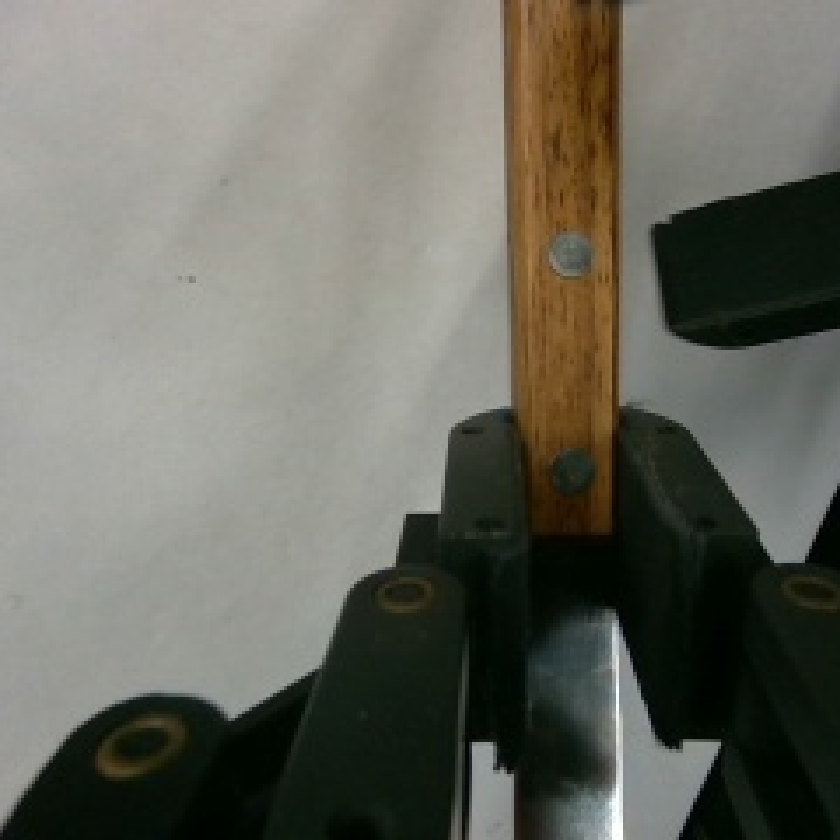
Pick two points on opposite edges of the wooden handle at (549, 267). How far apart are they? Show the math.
Real size ≈ 1.2 cm
Edge pixels: (512, 267), (617, 267)
Size in pixels = 617 - 512 = 105 px
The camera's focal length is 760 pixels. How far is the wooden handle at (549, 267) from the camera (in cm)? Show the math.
Depth = focal length × real size / size in pixels = 760 × 1.2 / 105 = 8.7 cm
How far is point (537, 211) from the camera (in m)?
0.083
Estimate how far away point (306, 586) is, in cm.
14.7
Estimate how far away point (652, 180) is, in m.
0.166
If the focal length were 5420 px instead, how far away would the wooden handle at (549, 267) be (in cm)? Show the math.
Depth = focal length × real size / size in pixels = 5420 × 1.2 / 105 = 61.9 cm
